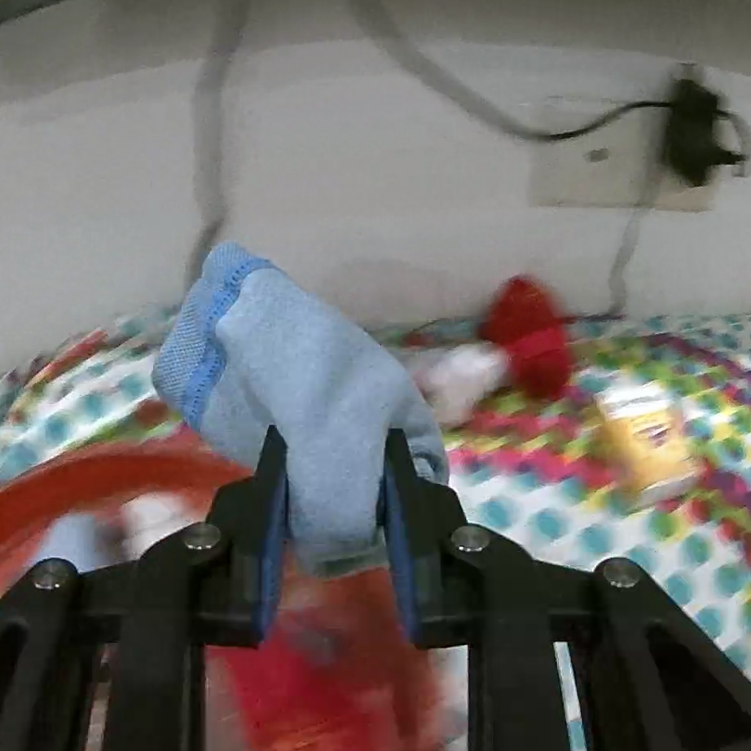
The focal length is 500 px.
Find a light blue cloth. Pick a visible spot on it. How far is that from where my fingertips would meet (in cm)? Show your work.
Where the fingertips would meet: at (333, 437), depth ≈ 13.1 cm
Light blue cloth: at (253, 353), depth ≈ 12.1 cm
Ahead = object depth - fingertip depth = 12.1 - 13.1 = -1.0 cm
Right of the fingertips ≈ -1.9 cm
Down from the fingertips ≈ -2.3 cm
Total distance = √(ahead² + right² + down²) = √((-1.0)² + (-1.9)² + (-2.3)²) = 3.1 cm
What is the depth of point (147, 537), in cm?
24.3
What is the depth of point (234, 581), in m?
0.072
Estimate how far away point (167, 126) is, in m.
0.343
